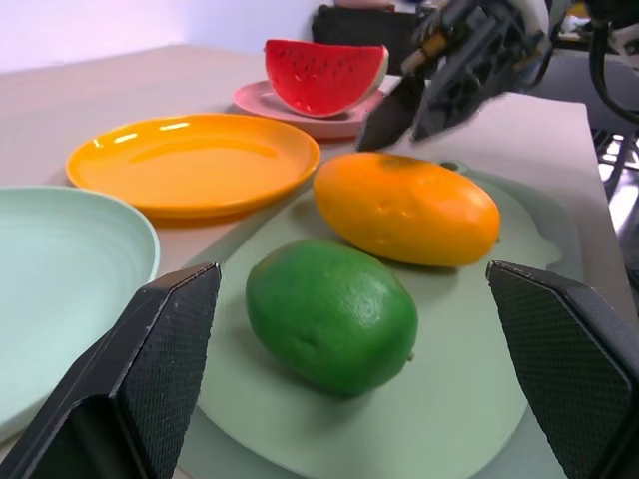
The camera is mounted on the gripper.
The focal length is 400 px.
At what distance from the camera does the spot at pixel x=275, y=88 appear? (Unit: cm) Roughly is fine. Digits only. 44
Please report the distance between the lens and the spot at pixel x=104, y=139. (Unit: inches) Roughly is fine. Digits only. 14
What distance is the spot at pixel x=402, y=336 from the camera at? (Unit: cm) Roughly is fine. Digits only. 15
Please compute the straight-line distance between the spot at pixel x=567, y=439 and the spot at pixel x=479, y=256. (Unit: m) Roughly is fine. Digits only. 0.15
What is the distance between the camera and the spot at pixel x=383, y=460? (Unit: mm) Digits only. 135
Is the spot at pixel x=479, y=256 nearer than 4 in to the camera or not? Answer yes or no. No.
